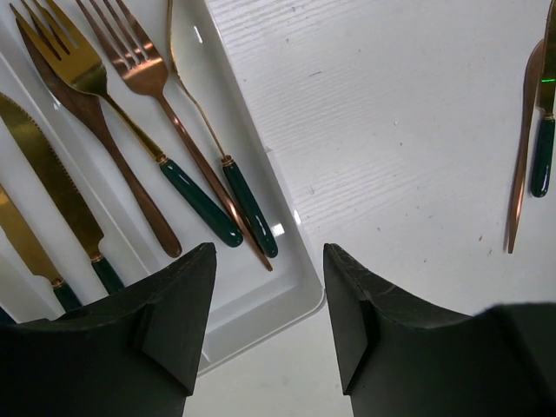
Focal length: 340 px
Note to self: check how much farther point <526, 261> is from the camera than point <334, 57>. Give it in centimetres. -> 15.2 cm
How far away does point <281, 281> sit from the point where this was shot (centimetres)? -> 29.0 cm
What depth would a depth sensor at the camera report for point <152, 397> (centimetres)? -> 8.0 cm
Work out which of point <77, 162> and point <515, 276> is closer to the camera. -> Point <77, 162>
